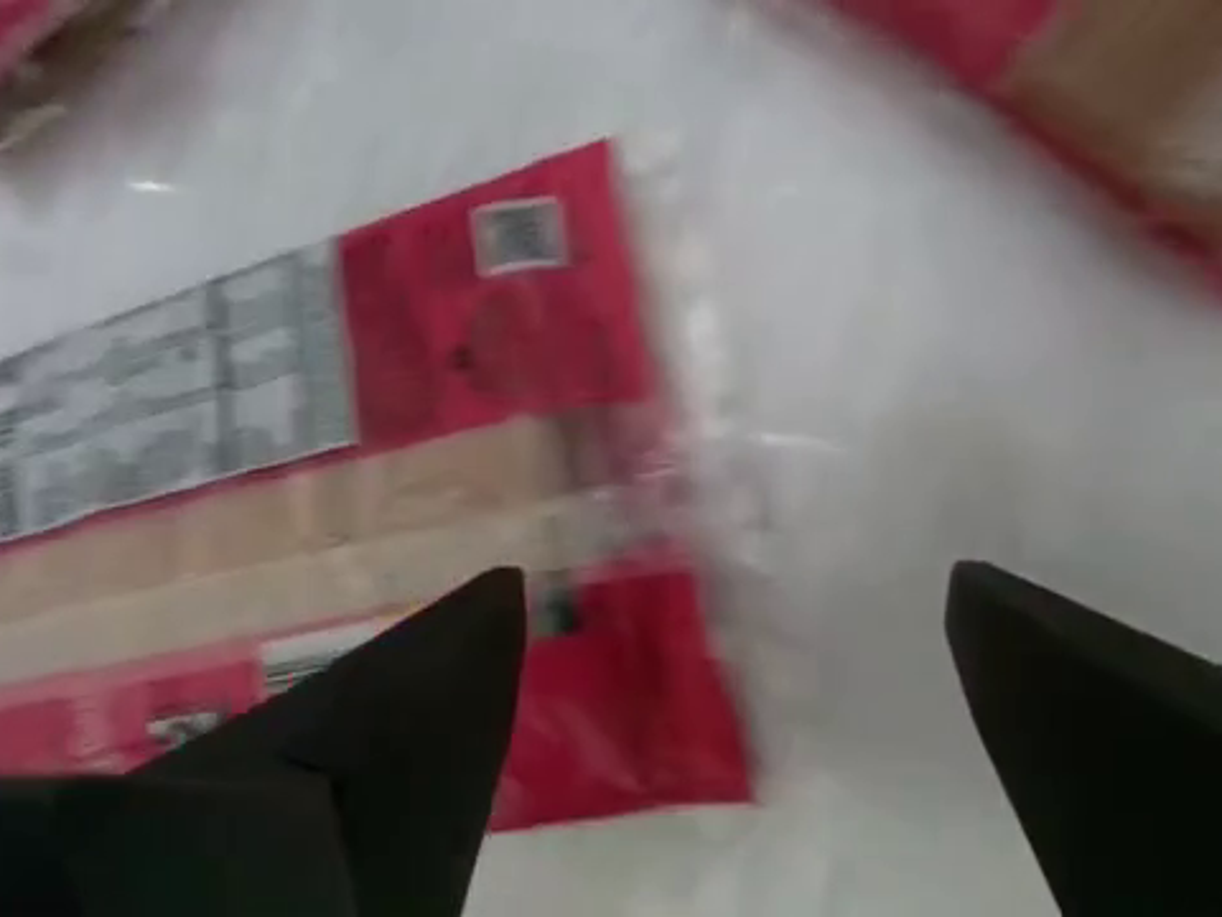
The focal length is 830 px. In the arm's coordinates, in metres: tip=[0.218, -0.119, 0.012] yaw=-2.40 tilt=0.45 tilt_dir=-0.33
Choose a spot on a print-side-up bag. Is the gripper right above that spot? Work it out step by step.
Print-side-up bag: pixel (296, 485)
Where the gripper would land: (757, 592)
Error right in the image ~ -0.080 m
Error up in the image ~ 0.018 m
Image right, in the arm's axes = (cos(yaw), sin(yaw)) = (cos(-2.40), sin(-2.40)) = (-0.737, -0.675)
Image up, in the arm's axes = (-sin(yaw), cos(yaw)) = (0.675, -0.737)
Move = error right * image right + error up * image up = -0.080 * (-0.737, -0.675) + 0.018 * (0.675, -0.737) = (0.071, 0.041) m
New position = tip + move = (0.218, -0.119) + (0.071, 0.041) = (0.289, -0.078) m
Distance to move = sqrt(0.071**2 + 0.041**2) = 0.082 m
Lined up (within 0.02 m)? 0.082 >= 0.02, so no
